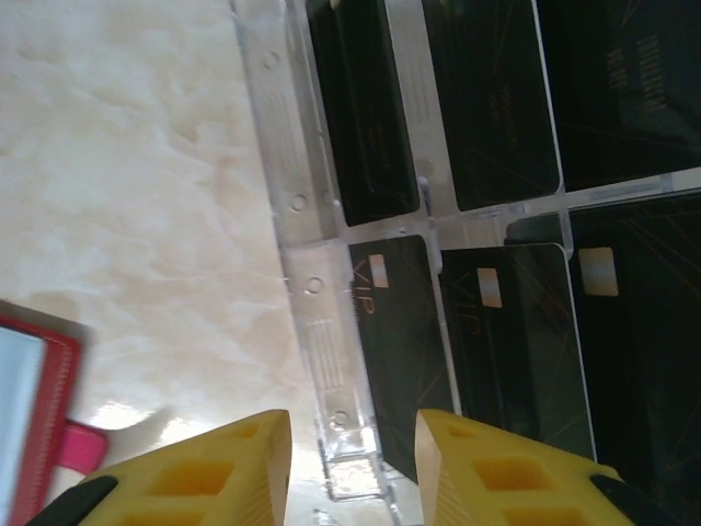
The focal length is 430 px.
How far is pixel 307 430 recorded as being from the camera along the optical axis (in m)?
0.196

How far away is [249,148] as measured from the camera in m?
0.187

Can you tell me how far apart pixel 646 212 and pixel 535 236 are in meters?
0.022

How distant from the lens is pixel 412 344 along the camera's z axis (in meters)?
0.135

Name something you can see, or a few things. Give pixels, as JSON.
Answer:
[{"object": "clear plastic rack", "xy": [307, 274]}]

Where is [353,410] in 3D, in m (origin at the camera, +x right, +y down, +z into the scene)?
(0.001, 0.064, 0.194)

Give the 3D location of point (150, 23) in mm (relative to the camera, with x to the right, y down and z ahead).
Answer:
(-86, -105, 184)

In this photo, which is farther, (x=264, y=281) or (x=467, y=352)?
(x=264, y=281)

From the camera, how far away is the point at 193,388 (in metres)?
0.196

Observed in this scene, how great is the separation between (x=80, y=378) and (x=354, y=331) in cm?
12.9

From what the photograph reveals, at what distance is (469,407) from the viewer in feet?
0.395

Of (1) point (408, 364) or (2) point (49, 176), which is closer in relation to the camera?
(1) point (408, 364)

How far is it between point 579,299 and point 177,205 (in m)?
0.163

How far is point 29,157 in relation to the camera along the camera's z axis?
0.190m

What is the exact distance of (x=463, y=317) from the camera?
117 millimetres

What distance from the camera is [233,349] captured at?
194 mm

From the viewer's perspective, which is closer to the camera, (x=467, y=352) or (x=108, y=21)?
(x=467, y=352)

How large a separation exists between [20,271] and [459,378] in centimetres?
19.7
